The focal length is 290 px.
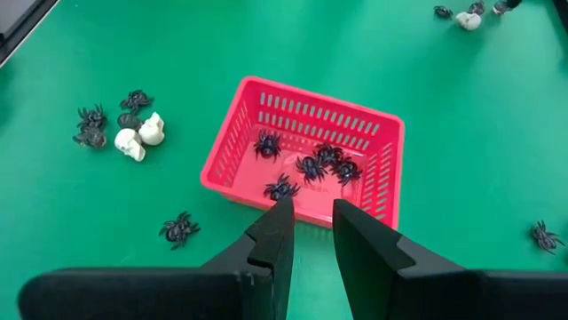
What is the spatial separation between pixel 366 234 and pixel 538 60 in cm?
52.6

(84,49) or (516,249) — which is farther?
(84,49)

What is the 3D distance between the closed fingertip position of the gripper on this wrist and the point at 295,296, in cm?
15.7

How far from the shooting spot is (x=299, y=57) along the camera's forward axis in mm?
364

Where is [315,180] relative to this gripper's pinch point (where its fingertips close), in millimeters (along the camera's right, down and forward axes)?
(16, 1, 175)

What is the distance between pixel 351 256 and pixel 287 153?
21.6 centimetres

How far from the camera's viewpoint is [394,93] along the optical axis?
357mm

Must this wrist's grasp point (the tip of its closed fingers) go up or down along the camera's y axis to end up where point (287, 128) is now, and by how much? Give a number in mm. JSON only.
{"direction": "up", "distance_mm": 53}

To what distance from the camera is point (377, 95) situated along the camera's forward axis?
35.2cm

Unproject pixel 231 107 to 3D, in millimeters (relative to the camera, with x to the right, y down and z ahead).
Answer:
(-49, -46, 247)

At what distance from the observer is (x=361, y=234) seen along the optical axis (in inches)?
2.93

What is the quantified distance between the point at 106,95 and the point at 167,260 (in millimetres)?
189

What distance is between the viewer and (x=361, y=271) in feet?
0.246

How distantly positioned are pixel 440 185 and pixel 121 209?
0.314 m

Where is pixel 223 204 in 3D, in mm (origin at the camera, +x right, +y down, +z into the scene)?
(-60, 39, 266)

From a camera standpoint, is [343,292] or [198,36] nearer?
[343,292]

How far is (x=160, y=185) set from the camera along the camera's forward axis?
26.6 centimetres

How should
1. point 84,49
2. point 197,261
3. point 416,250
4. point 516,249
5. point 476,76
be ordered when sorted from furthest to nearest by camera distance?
1. point 476,76
2. point 84,49
3. point 516,249
4. point 197,261
5. point 416,250

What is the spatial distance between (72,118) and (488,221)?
1.426 ft

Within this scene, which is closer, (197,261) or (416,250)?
(416,250)

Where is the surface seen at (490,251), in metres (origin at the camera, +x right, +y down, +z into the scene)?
(0.196, 0.087, 0.277)

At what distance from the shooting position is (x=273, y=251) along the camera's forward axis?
2.58 inches

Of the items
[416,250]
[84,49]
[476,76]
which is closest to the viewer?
[416,250]

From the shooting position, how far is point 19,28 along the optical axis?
0.326 m

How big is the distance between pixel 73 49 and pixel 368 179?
35.9 cm

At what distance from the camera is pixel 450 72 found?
0.388 meters

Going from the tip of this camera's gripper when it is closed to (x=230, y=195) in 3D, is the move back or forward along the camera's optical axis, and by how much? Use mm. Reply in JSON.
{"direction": "forward", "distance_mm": 118}
